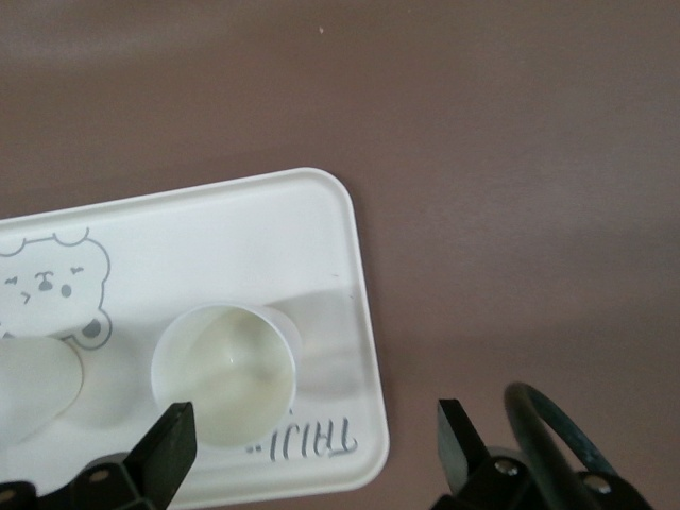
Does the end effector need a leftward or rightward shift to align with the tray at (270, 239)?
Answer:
left
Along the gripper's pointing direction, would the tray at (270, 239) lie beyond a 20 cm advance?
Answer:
no
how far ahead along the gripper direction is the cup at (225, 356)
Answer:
12.4 cm
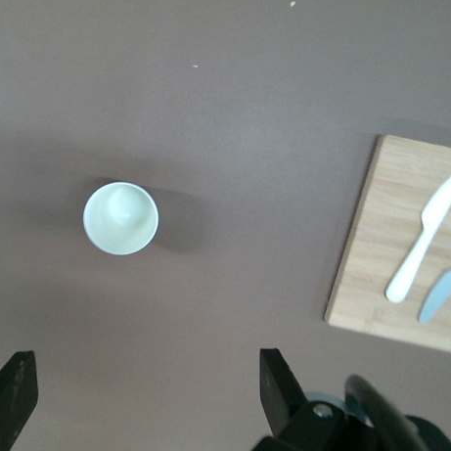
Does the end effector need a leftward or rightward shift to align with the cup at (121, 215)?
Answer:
left
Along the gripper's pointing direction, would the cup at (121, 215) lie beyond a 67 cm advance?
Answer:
no
